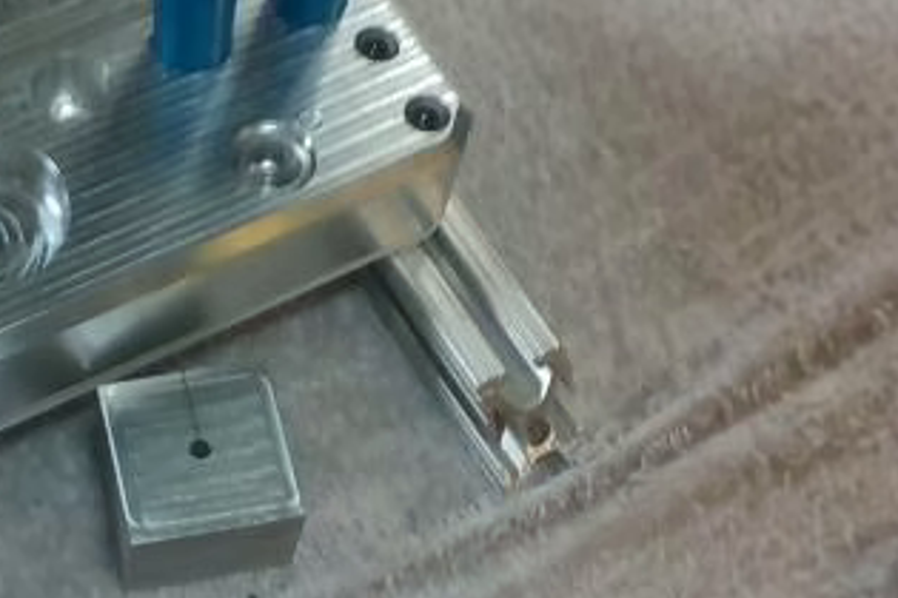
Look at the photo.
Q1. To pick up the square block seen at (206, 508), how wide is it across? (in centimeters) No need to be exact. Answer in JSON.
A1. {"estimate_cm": 4}

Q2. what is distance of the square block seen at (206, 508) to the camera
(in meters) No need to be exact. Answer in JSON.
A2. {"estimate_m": 0.37}

